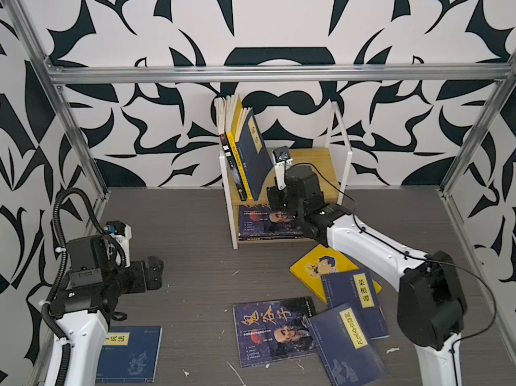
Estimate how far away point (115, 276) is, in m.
0.675
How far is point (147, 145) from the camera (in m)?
1.155
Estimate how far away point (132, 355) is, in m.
0.870
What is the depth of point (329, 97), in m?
1.043
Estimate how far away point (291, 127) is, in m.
1.120
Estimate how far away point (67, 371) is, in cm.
45.8
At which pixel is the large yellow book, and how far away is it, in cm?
(235, 114), 81.7 cm
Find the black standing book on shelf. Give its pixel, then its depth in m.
(221, 120), 0.799 m
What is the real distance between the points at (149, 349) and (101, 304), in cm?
37.8
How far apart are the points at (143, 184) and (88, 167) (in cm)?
18.2
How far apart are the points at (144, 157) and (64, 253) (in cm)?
64.9
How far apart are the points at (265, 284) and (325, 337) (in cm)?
22.7
